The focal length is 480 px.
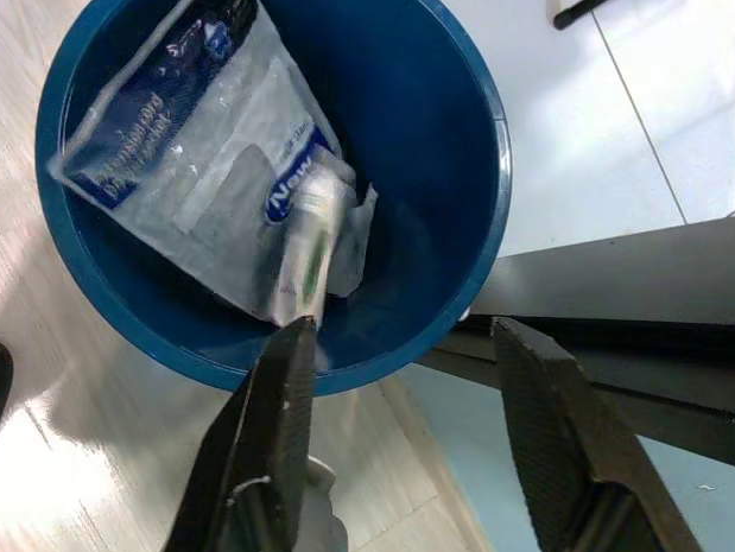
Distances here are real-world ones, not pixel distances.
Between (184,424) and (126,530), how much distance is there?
127 mm

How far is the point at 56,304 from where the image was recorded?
51.8 cm

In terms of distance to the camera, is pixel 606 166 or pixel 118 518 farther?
pixel 606 166

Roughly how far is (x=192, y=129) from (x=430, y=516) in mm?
583

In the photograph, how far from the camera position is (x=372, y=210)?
0.531 meters

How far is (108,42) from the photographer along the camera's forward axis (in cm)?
28.4

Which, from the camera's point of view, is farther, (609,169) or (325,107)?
(609,169)

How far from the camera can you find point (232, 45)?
32.4 cm

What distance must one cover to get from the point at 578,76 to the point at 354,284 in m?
0.519

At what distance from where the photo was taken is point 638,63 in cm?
77.1

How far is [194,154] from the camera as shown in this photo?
324 millimetres

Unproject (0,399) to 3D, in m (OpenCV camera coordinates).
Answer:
(-0.379, 0.128, 0.492)

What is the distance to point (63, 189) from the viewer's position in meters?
0.262

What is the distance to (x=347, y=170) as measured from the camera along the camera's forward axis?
1.345 feet

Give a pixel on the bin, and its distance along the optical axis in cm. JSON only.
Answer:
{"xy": [485, 167], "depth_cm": 34.9}

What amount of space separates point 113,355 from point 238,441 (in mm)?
533

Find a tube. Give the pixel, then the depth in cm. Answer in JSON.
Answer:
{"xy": [304, 243], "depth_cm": 39.2}

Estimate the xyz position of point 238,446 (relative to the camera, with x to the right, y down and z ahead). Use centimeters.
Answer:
(-1.9, 2.5, 7.1)
